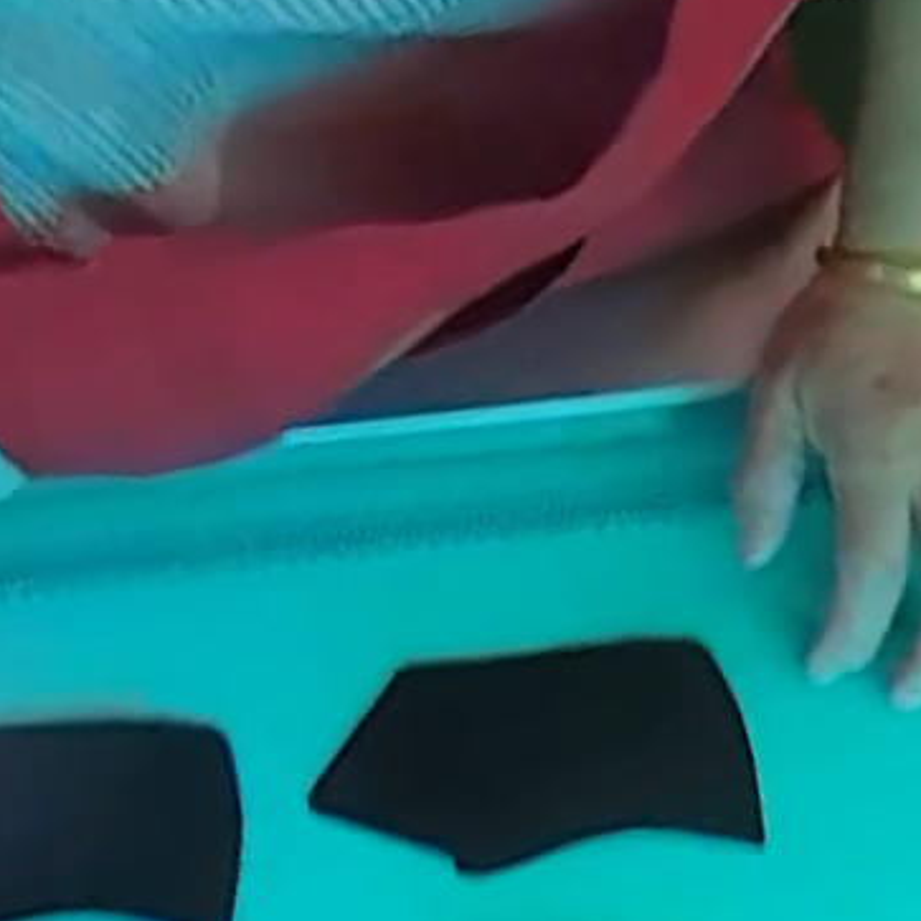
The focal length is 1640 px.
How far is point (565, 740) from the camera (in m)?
0.503
